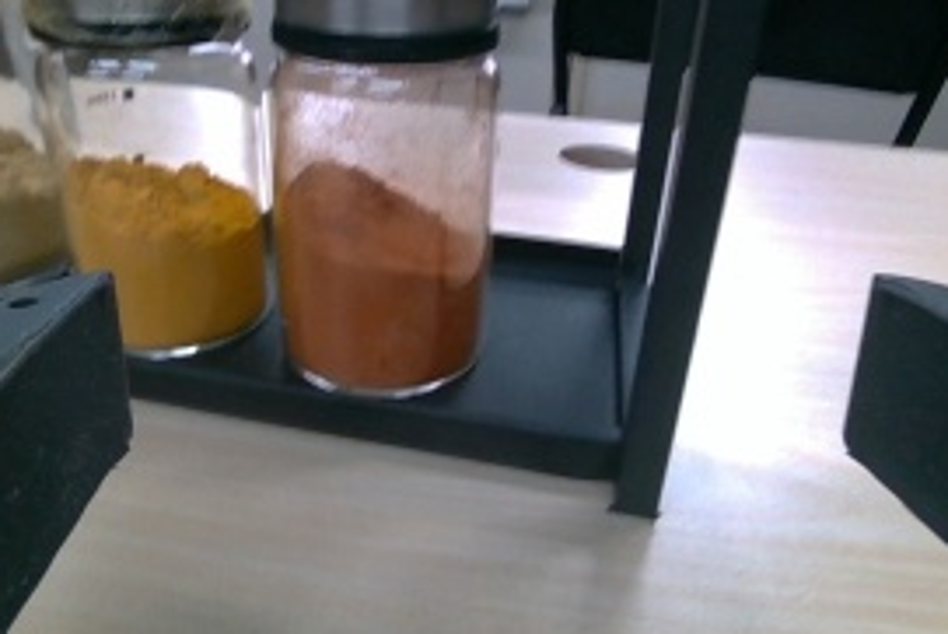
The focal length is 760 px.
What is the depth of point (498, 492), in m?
0.239
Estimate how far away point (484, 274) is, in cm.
26.1
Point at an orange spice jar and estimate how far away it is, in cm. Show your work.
Location: (386, 166)
Opposite edges: (273, 168), (489, 175)
Size in pixels = sqrt((489 - 273)^2 + (175 - 168)^2) = 216 px
Actual size ≈ 6.8 cm
Depth = focal length * actual size / size in pixels = 760 * 6.8 / 216 = 23.9 cm
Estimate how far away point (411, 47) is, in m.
0.208
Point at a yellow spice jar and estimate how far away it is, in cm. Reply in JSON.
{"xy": [148, 148], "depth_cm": 24.1}
